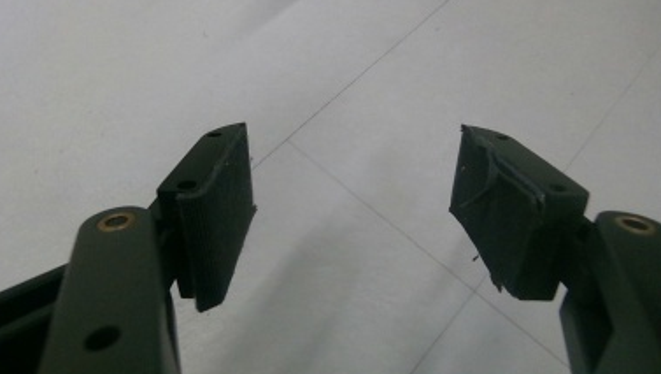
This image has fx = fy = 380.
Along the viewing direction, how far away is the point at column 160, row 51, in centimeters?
About 18.9 cm from the camera.
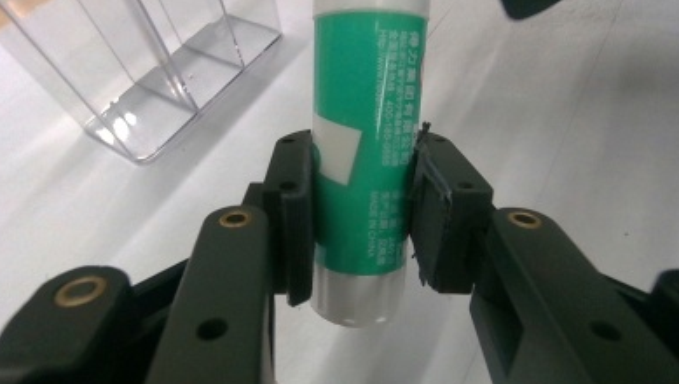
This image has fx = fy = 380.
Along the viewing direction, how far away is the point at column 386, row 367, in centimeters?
About 13.4 cm from the camera.
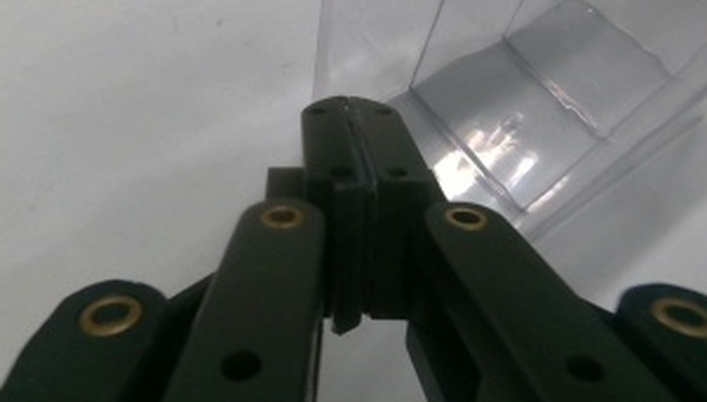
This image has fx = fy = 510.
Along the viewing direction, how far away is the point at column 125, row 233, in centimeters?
About 12.8 cm from the camera.
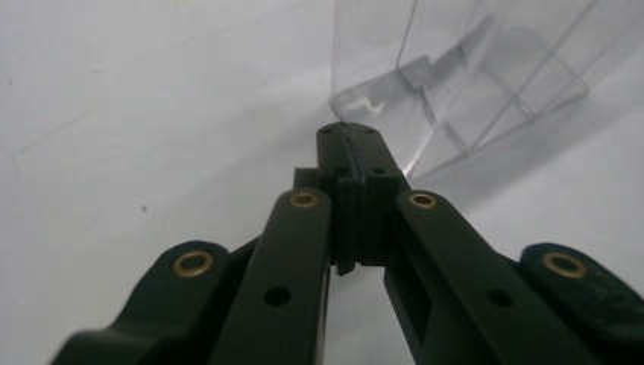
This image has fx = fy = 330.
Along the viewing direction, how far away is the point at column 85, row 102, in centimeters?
About 15.6 cm from the camera.
